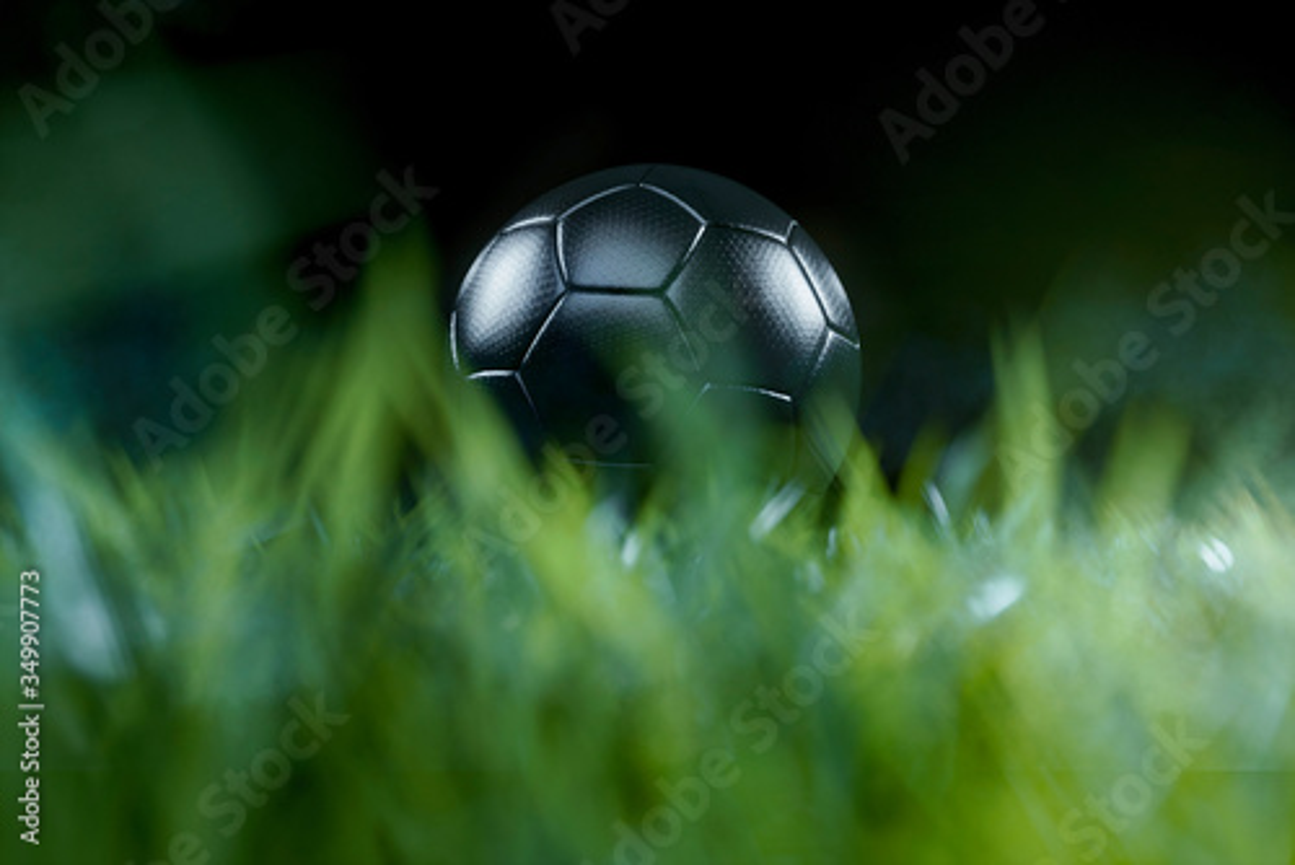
the soccer ball at (659, 322)–point (791, 314) distance: 0.080 m
depth to the soccer ball at (659, 322): 1.089 m
point (47, 586) / point (736, 369) distance: 0.495 m
point (736, 369) depth from viewpoint: 1.100 m
sensor-to-point (47, 586) distance: 0.678 m
point (791, 314)/point (91, 703) farther from lens: Point (791, 314)
